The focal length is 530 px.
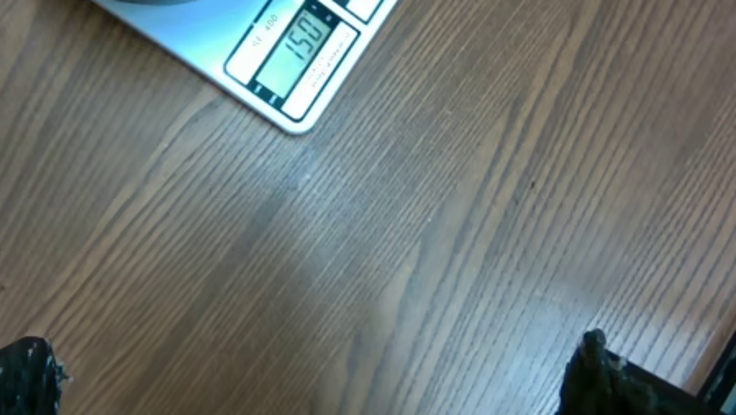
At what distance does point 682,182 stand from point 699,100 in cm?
5.7

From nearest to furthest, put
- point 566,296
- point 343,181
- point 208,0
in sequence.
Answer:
1. point 208,0
2. point 343,181
3. point 566,296

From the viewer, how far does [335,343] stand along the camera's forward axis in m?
0.327

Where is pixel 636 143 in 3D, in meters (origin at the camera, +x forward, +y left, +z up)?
(0.365, -0.175, 0.043)

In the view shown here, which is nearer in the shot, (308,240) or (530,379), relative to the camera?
(308,240)

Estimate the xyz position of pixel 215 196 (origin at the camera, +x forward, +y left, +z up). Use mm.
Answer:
(315, 92, 7)

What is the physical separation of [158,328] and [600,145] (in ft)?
0.990

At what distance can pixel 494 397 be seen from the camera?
13.59 inches

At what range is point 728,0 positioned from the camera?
0.379m

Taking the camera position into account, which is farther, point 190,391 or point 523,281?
point 523,281

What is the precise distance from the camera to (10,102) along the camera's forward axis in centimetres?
29.3

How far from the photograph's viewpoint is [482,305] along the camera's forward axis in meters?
0.344

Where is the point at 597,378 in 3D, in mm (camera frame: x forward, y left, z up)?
(91, -37, -27)

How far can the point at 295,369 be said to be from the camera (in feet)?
1.058

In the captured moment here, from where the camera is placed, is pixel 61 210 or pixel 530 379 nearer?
pixel 61 210

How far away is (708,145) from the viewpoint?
1.228 feet

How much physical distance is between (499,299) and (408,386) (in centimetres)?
7.8

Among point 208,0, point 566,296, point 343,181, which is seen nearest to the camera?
point 208,0

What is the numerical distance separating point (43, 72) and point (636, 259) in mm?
390

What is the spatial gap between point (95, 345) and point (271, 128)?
16.4 centimetres

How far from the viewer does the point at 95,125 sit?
0.991 feet

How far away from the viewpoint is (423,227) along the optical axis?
0.338 m

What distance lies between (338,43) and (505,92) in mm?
114
